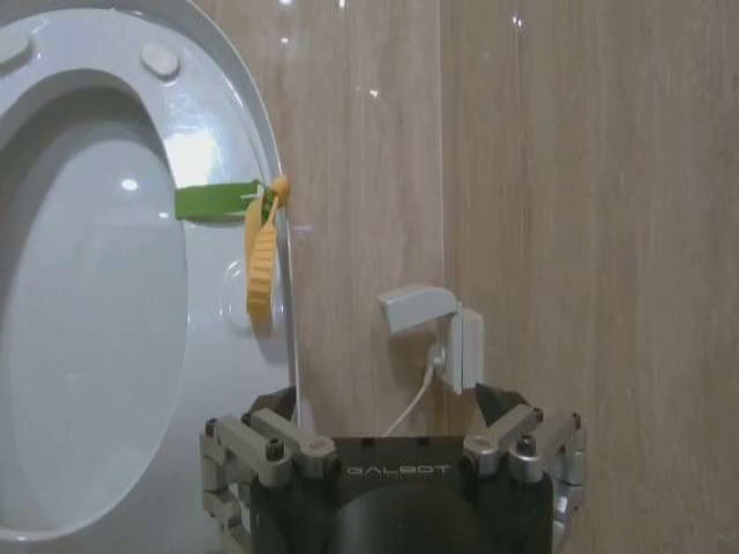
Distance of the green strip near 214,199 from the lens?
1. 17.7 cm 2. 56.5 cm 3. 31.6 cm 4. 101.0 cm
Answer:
3. 31.6 cm
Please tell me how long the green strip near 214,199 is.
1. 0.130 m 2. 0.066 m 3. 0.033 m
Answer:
2. 0.066 m
